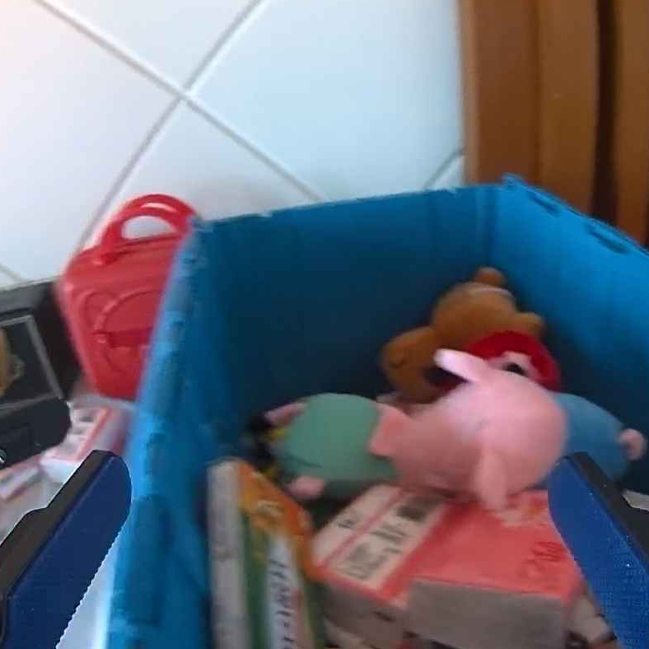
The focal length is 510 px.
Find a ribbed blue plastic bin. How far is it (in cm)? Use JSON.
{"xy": [278, 306], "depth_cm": 62.5}
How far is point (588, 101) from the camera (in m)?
0.68
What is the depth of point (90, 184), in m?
0.74
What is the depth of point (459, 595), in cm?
22.5
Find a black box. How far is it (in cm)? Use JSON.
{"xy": [9, 333], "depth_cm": 67.8}
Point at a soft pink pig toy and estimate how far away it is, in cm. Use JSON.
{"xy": [489, 441], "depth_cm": 28.7}
